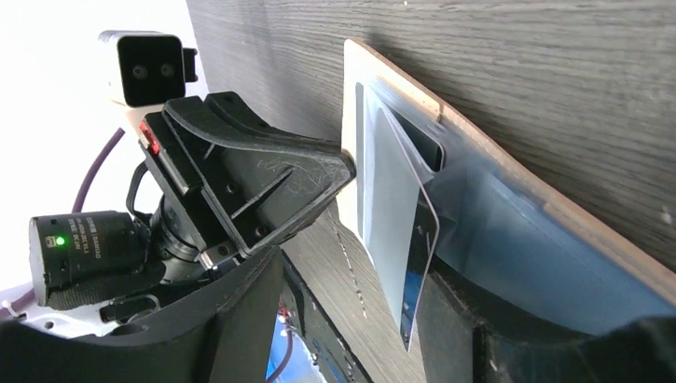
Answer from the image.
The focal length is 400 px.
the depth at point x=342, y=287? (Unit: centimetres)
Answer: 29.0 centimetres
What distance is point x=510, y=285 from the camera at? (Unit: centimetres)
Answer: 11.6 centimetres
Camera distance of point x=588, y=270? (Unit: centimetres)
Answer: 9.2 centimetres
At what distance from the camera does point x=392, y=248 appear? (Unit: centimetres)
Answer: 15.5 centimetres
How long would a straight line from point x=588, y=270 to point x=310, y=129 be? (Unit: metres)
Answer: 0.188 metres
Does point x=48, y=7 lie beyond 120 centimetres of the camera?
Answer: no
